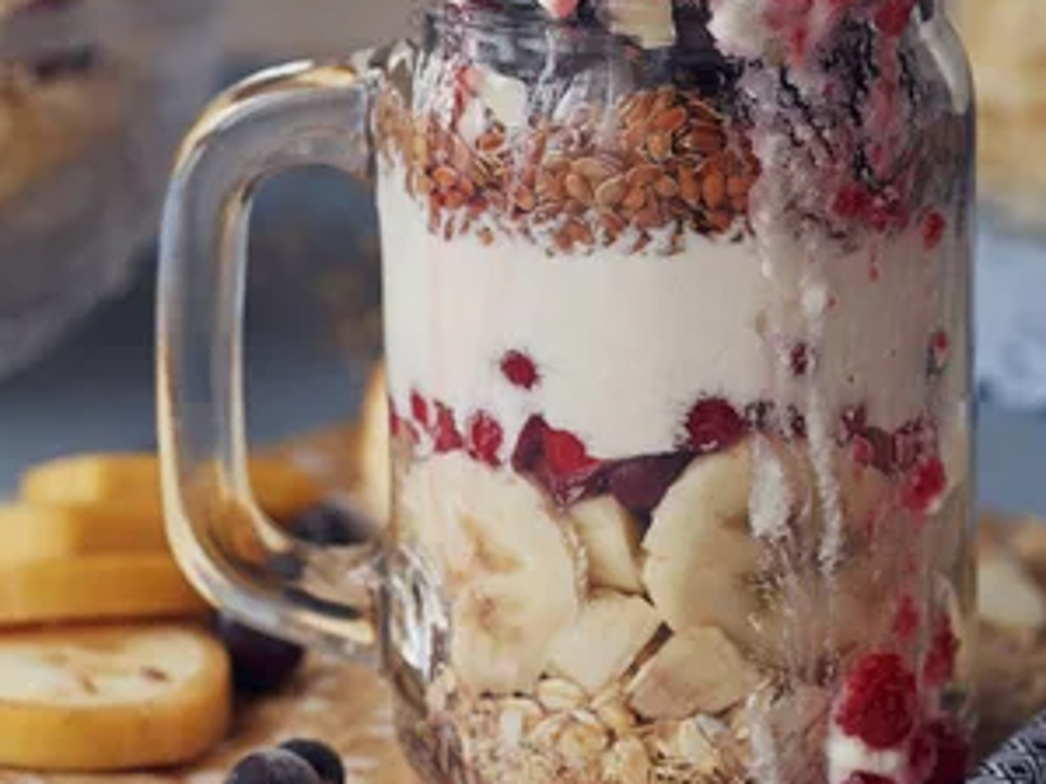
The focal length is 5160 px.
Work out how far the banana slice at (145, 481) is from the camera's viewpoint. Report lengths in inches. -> 27 in from the camera.
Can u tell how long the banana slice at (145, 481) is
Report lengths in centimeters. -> That's around 4 cm.
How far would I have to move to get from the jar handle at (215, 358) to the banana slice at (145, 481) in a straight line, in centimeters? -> approx 5 cm
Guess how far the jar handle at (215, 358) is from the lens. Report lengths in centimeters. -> It's roughly 65 cm from the lens.
